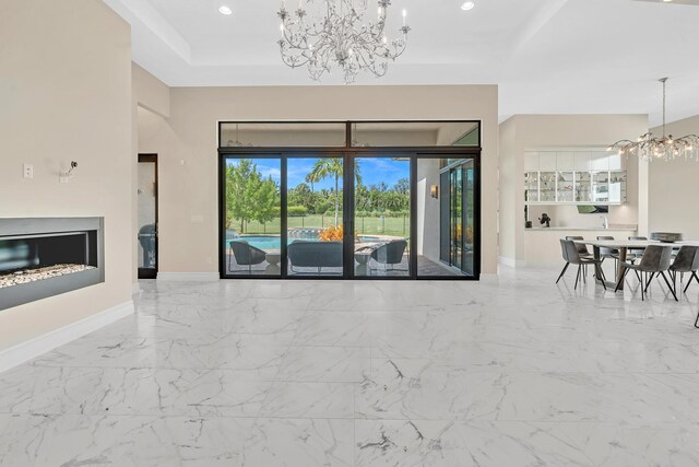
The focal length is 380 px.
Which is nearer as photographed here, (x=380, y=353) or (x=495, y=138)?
(x=380, y=353)

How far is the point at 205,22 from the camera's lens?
5.14 m

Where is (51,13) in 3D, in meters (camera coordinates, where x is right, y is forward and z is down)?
(-2.66, 3.37, -1.96)

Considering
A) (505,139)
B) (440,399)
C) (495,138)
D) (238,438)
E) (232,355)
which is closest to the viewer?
(238,438)

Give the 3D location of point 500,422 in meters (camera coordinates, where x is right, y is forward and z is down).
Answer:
(0.85, 2.13, 1.07)

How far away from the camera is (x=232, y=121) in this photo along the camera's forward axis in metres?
6.82

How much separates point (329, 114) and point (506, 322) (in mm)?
4495

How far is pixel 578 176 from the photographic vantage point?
356 inches

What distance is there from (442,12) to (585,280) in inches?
197

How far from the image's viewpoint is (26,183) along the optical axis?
3.16 m

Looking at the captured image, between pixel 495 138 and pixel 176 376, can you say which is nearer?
pixel 176 376

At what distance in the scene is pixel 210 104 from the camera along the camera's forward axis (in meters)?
6.77

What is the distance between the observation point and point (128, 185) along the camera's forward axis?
458 cm

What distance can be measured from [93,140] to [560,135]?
9.00 metres

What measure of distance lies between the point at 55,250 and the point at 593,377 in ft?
15.6

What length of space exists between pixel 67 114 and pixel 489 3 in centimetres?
486

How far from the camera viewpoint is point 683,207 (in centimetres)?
870

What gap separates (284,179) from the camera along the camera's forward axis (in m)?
6.86

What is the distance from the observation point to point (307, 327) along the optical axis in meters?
3.98

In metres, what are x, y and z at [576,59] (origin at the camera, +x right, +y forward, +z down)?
(3.41, 5.68, -2.61)

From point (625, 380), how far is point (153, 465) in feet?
9.92

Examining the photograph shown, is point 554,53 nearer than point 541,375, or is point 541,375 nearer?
point 541,375

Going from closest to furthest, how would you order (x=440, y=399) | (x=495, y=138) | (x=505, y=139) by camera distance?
(x=440, y=399) → (x=495, y=138) → (x=505, y=139)
